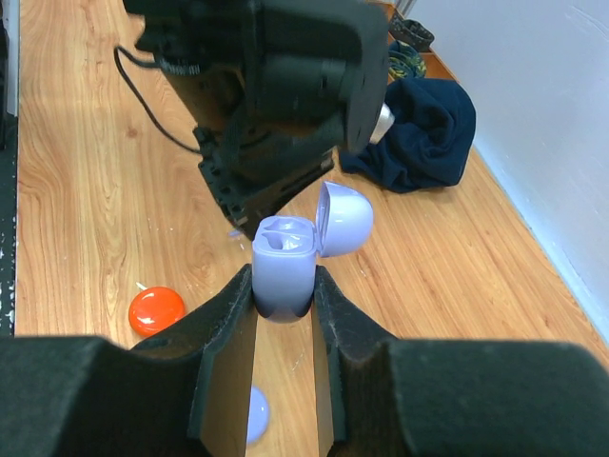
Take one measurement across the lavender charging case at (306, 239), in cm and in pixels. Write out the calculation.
Real size ≈ 4.8 cm
Endpoints: (256, 301), (349, 187)
Size in the image = sqrt((349 - 256)^2 + (301 - 187)^2) = 147 px
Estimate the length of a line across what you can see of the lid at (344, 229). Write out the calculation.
Real size ≈ 2.2 cm
Endpoints: (344, 187), (344, 253)
Size in the image = 253 - 187 = 66 px
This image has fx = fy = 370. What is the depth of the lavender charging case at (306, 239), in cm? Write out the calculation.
Distance from the camera = focal length * real size / size in the image = 370 * 4.8 / 147 = 12.1 cm
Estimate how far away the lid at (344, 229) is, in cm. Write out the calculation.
Distance from the camera = focal length * real size / size in the image = 370 * 2.2 / 66 = 12.3 cm
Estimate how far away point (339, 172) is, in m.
0.538
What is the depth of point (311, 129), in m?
0.185
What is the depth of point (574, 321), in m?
0.543
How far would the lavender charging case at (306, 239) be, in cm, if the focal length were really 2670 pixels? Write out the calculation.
Distance from the camera = focal length * real size / size in the image = 2670 * 4.8 / 147 = 87.2 cm
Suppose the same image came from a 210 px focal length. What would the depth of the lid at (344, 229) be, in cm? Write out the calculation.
Distance from the camera = focal length * real size / size in the image = 210 * 2.2 / 66 = 7.0 cm
